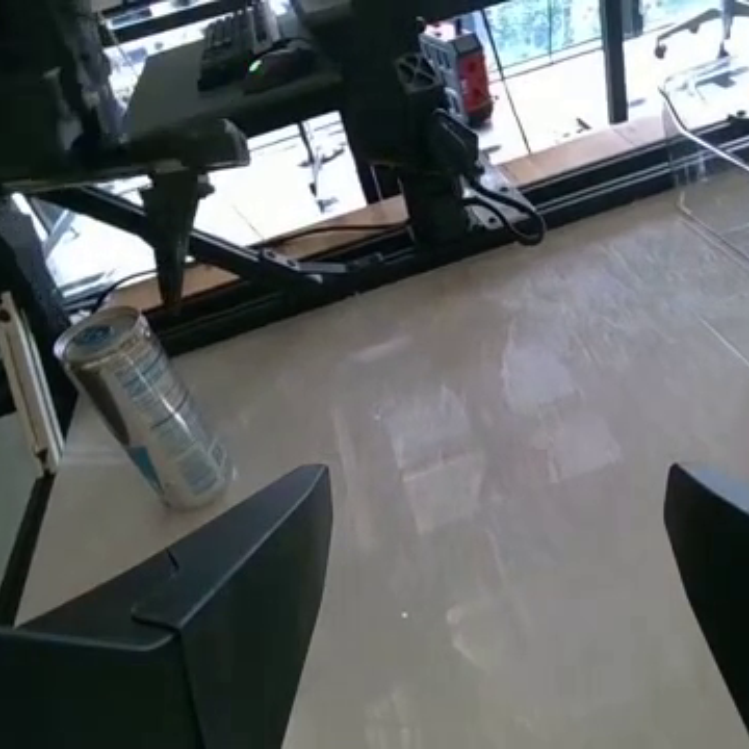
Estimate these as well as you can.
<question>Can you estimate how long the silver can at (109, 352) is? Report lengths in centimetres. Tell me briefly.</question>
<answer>At its longest, the silver can at (109, 352) measures roughly 14.4 centimetres.</answer>
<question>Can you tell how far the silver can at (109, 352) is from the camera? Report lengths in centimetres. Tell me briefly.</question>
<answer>The silver can at (109, 352) has a depth from the camera of 38.4 centimetres.</answer>
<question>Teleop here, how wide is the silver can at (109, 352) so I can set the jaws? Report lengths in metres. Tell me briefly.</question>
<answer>The real width of the silver can at (109, 352) is roughly 0.052 metres.</answer>
